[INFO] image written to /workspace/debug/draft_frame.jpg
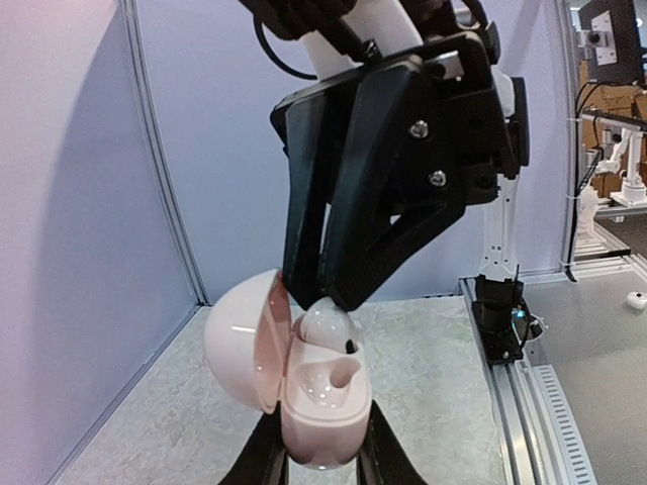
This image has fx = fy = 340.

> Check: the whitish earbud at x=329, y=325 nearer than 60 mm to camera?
no
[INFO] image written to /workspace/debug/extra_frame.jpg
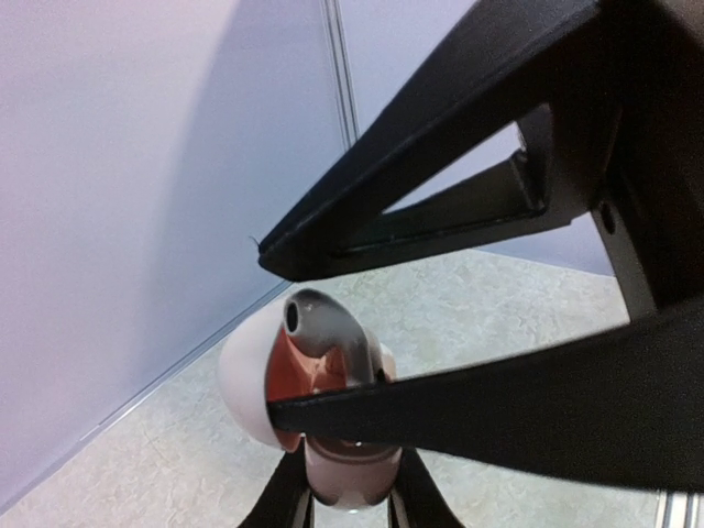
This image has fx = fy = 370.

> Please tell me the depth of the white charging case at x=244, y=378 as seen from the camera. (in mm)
about 67 mm
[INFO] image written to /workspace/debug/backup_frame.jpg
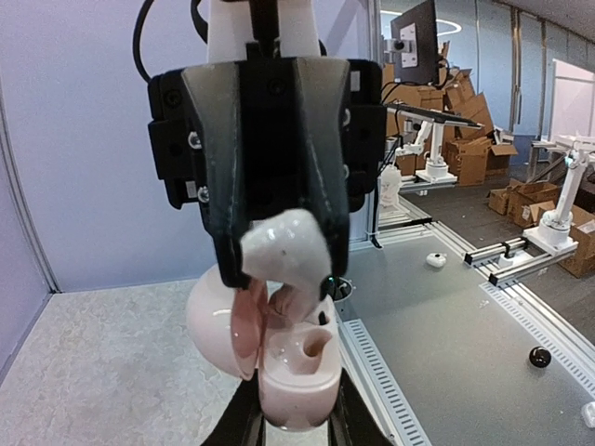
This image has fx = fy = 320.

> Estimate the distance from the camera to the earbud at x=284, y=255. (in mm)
about 52 mm
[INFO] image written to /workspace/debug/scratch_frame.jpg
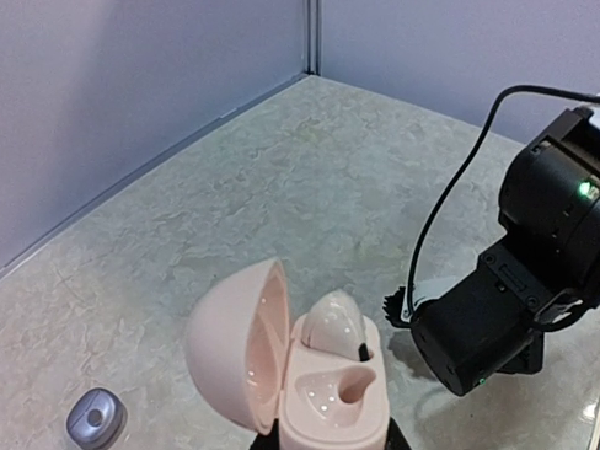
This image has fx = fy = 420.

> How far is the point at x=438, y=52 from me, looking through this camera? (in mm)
about 766 mm
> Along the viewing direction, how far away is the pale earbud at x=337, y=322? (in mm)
about 87 mm
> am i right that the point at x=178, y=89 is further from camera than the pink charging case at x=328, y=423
yes
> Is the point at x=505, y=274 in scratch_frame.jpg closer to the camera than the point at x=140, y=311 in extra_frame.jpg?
yes
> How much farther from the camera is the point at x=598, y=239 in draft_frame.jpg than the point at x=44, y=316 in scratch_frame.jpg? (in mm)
381 mm
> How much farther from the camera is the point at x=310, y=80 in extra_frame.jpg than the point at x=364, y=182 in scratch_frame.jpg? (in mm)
140 mm
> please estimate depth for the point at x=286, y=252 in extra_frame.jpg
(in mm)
about 71 mm
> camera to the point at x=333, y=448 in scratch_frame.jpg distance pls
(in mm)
about 63 mm
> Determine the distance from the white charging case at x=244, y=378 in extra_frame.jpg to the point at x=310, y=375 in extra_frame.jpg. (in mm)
about 17 mm
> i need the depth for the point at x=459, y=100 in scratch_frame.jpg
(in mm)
about 800 mm
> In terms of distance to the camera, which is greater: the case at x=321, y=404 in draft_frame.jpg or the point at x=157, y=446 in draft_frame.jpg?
the point at x=157, y=446 in draft_frame.jpg
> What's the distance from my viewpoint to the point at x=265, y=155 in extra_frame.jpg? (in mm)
about 702 mm
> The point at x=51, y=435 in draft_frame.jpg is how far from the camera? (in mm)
about 427 mm
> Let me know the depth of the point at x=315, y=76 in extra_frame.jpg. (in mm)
about 764 mm
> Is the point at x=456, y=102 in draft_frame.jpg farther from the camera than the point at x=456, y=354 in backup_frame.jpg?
no
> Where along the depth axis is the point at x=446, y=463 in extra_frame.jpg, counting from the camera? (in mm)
about 378 mm
